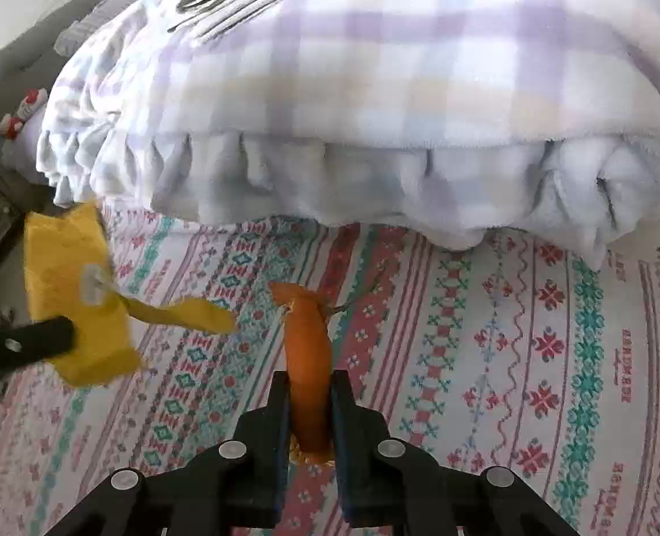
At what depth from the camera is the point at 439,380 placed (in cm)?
15.6

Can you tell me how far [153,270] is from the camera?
0.832ft

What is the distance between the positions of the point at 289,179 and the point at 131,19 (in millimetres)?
351

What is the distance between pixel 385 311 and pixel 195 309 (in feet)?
0.327

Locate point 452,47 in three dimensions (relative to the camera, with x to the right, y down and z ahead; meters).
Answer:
(0.042, -0.076, 0.099)

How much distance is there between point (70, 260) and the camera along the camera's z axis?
0.161 metres

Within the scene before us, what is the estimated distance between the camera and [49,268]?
0.504 feet

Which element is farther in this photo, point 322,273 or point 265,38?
point 322,273

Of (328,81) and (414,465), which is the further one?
(328,81)

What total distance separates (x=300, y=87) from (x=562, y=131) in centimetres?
10.7

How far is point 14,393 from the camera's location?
0.224 meters

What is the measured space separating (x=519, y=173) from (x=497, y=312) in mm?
77

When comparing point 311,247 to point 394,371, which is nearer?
point 394,371

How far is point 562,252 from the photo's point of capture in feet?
0.567

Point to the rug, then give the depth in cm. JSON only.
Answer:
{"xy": [539, 347], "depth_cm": 14.9}

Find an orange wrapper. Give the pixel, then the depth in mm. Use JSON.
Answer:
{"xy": [305, 341], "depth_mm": 112}

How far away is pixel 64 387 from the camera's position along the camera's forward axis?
0.695 feet

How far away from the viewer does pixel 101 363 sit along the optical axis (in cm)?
13.5

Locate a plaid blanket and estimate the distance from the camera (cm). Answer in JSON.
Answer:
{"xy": [396, 59], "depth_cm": 11.6}

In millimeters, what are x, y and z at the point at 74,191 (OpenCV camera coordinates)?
(-349, -112, 389)
